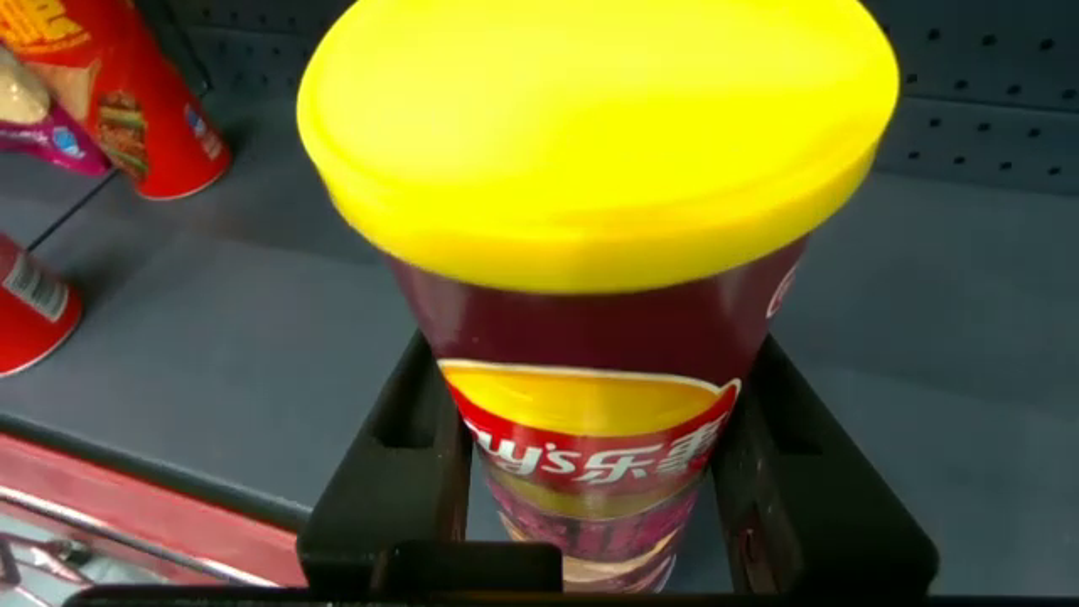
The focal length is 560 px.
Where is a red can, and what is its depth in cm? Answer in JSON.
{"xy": [80, 41], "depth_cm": 28.1}
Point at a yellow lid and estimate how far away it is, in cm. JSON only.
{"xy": [567, 145], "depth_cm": 5.1}
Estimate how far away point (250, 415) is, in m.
0.272
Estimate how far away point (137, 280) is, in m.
0.329
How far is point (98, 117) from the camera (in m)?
0.311
